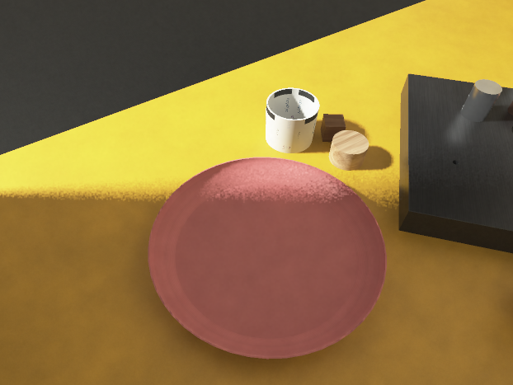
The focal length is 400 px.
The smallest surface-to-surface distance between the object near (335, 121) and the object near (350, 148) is 0.7 centimeters.
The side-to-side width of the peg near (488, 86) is 2.5 centimeters.
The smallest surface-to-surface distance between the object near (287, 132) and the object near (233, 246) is 2.9 centimeters.
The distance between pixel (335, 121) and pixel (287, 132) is 5.9 centimeters.
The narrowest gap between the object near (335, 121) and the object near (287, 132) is 1.0 centimeters.
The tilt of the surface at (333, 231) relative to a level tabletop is 0 degrees.
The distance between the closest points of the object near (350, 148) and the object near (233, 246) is 3.2 centimeters.
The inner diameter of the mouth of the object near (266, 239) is 18.8 centimeters.
